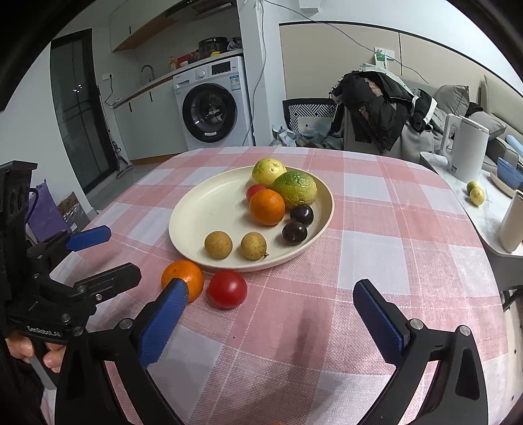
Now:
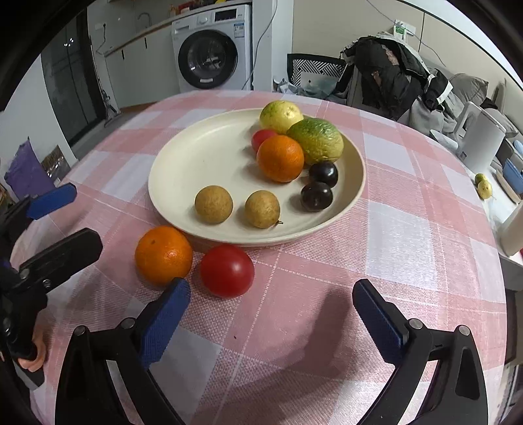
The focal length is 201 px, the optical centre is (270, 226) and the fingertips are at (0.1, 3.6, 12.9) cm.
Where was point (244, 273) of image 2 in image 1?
[239, 289]
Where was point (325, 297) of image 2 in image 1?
[304, 307]
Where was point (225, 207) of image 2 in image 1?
[226, 246]
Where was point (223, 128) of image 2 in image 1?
[225, 185]
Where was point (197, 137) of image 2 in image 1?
[205, 193]
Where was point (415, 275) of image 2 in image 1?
[386, 284]
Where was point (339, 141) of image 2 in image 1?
[312, 186]
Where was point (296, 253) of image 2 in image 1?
[281, 276]
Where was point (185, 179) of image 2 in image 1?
[197, 227]
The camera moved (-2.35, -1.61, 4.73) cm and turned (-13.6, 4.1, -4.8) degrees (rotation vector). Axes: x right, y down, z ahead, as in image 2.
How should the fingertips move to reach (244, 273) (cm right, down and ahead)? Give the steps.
Same point in image 1: (239, 289)
Lens distortion: small
With the camera's turn undone = (239, 289) rotated by (13.6, -4.1, 4.8) degrees = (223, 237)
Parallax in y = 237 - 273 = -36 px
Pixels from centre = 237 - 226 = 11 px
Depth = (focal length * move down - pixels from centre * move ahead) / parallax = (201 * (-1.61) - 11 * 4.73) / (-36) = (-323.61 - 52.03) / (-36) = -375.64 / (-36) = 10.4 cm
Right of the camera = (x - centre x) * depth / focal length = (244 - 270) * 10.4 / 201 = -1.3 cm
Down from the camera = (y - centre y) * depth / focal length = (273 - 226) * 10.4 / 201 = 2.4 cm
From the fingertips = (right, down, depth) - fingertips = (-1.3, 2.4, 10.4) - (0.1, 3.6, 12.9) = (-1.4, -1.2, -2.5) cm
Between the fingers? maybe
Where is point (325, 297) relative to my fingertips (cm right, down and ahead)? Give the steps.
Same point in image 1: (304, 307)
Lens distortion: small
With the camera's turn undone = (304, 307) rotated by (13.6, -4.1, 4.8) degrees = (283, 257)
Parallax in x = 283 - 325 = -42 px
Pixels from centre = 283 - 270 = 13 px
Depth = (focal length * move right - pixels from centre * move ahead) / parallax = (201 * (-2.35) - 13 * 4.73) / (-42) = (-472.35 - 61.49) / (-42) = -533.84 / (-42) = 12.7 cm
Right of the camera ~ 3.8 cm
Down from the camera ~ 4.9 cm
From the fingertips = (right, down, depth) - fingertips = (3.8, 4.9, 12.7) - (0.1, 3.6, 12.9) = (3.7, 1.3, -0.2) cm
Between the fingers? maybe
